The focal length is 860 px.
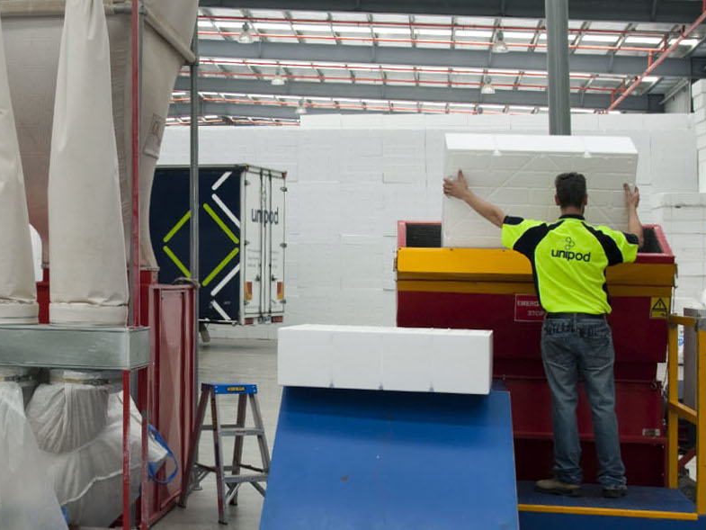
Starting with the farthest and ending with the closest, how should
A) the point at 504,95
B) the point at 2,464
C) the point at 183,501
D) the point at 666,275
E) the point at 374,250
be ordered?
the point at 504,95 > the point at 374,250 > the point at 183,501 > the point at 666,275 > the point at 2,464

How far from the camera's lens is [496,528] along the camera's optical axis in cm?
365

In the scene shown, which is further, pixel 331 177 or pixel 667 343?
pixel 331 177

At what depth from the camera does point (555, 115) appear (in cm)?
765

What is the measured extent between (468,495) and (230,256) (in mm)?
11002

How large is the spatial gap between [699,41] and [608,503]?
16554 mm

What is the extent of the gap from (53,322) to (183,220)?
34.0 feet

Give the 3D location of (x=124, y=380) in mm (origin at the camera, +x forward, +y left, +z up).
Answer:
(3733, 987, -498)

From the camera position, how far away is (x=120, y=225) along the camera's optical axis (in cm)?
390

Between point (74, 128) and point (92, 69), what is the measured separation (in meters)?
0.27

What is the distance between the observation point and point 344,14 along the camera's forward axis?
17.7m

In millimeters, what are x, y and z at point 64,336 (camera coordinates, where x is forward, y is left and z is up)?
(3691, 1232, -307)

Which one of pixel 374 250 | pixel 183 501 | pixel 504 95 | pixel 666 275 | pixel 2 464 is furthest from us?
pixel 504 95

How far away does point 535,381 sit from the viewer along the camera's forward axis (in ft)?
16.5

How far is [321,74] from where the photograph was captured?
22628mm

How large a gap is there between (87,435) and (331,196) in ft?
43.7

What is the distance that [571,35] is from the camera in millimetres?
18590

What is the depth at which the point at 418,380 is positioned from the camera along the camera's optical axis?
12.4 ft

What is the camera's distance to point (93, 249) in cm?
374

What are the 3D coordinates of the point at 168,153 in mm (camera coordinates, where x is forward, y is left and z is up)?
(18229, 3895, 2357)

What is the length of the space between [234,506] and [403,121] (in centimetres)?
1255

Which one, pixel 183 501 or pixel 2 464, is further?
pixel 183 501

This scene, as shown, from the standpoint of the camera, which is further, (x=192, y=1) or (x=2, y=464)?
(x=192, y=1)
